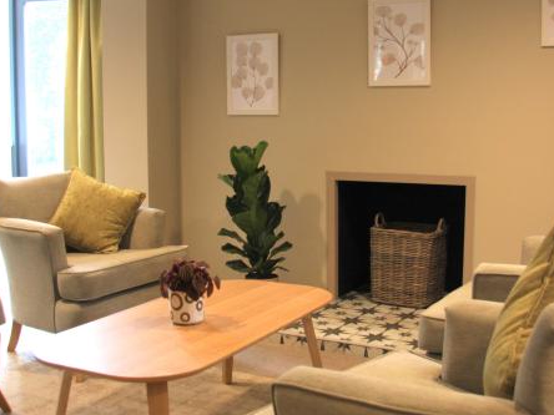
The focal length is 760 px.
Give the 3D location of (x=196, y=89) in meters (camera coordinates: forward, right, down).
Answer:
(5.13, -0.54, -0.80)

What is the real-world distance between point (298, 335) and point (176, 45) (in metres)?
2.26

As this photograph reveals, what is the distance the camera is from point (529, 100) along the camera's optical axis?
13.4 feet

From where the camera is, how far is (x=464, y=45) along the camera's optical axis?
4.22m

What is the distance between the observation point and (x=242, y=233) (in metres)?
5.18

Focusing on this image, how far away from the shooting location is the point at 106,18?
4934 mm

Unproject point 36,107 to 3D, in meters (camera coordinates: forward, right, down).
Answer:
(6.73, -2.11, -0.88)

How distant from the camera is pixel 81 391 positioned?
3351 mm

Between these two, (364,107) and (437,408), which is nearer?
(437,408)

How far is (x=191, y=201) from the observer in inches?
206

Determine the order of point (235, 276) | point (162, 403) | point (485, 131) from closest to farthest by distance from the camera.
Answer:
1. point (162, 403)
2. point (485, 131)
3. point (235, 276)

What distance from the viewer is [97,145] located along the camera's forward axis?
5.66 m

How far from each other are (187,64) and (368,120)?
1376mm

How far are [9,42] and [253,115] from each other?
9.58ft

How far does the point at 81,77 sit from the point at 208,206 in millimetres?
1432

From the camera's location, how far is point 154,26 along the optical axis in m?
4.90

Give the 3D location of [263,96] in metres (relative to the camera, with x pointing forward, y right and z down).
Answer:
(4.87, -0.08, -0.71)

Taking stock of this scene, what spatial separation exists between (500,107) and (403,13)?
0.79 meters

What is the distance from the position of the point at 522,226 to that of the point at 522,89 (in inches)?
29.7

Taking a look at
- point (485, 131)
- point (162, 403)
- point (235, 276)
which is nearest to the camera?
point (162, 403)

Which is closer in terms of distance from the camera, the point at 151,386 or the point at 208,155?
the point at 151,386

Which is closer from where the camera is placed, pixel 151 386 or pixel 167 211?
pixel 151 386

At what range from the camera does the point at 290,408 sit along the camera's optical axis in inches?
60.4
